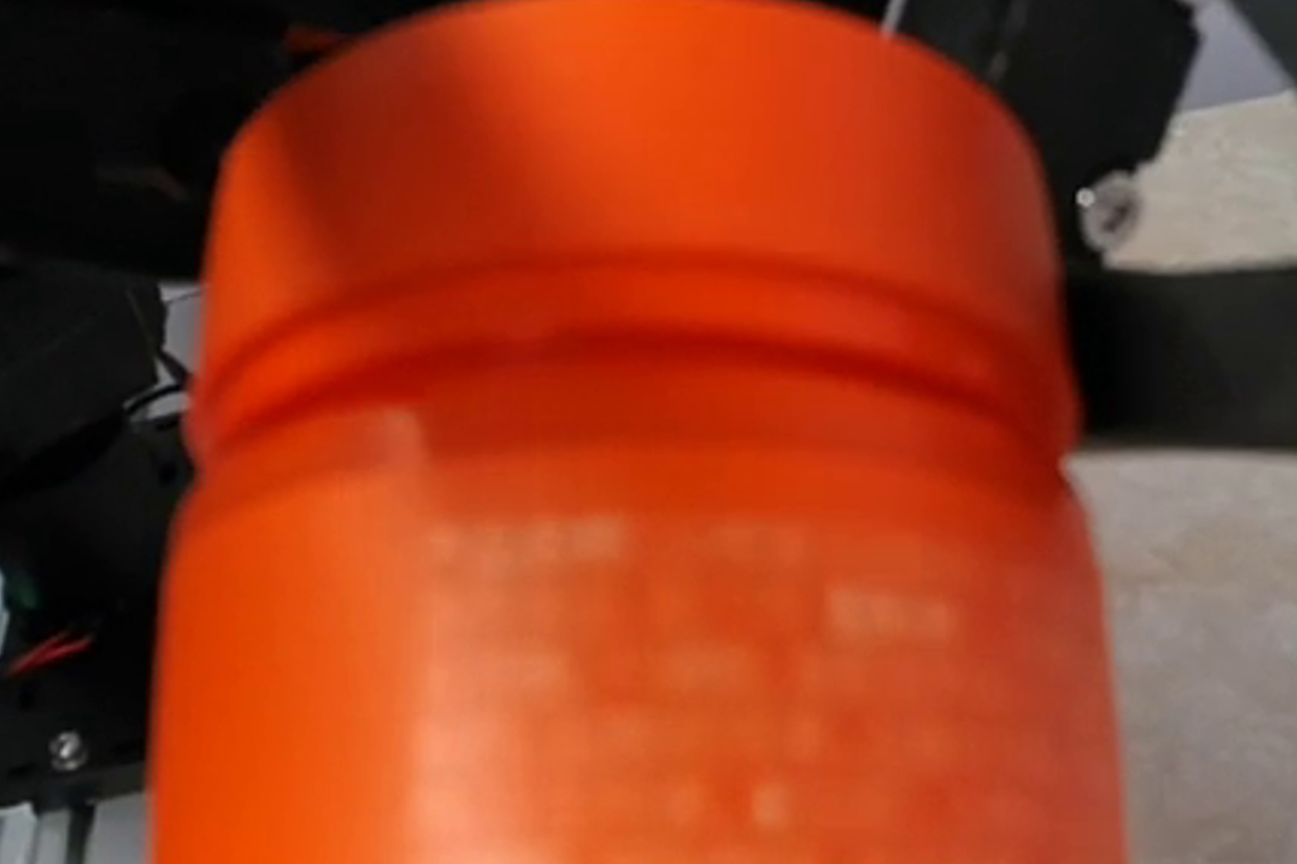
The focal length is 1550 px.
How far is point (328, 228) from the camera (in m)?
0.072
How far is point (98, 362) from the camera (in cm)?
44.5
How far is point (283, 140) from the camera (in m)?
0.077
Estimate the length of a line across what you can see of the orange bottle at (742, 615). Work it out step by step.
True size ~ 4.6 cm
Opposite edges: (168, 615), (1098, 615)
Size in pixels = 1098 - 168 = 930 px
